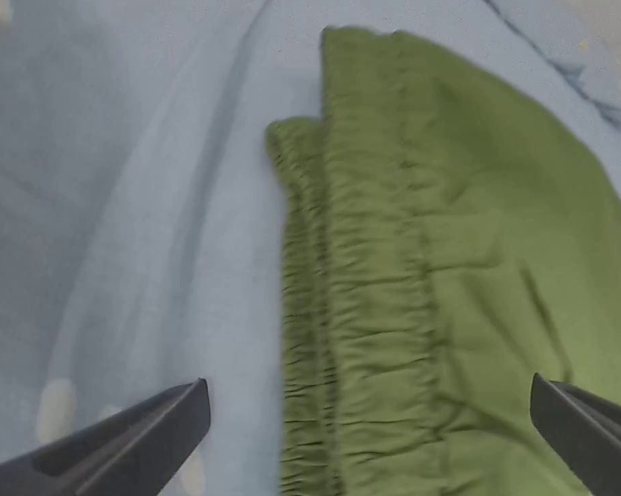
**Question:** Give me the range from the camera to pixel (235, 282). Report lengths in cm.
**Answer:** 11.6cm.

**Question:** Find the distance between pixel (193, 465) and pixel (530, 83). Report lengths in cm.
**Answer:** 47.2cm or so.

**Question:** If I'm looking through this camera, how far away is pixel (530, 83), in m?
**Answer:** Estimated at 0.346m.

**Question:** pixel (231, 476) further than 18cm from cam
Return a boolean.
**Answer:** False

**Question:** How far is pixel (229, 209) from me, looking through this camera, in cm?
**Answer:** 12.3cm.

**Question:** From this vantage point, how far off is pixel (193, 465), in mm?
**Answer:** About 91mm.

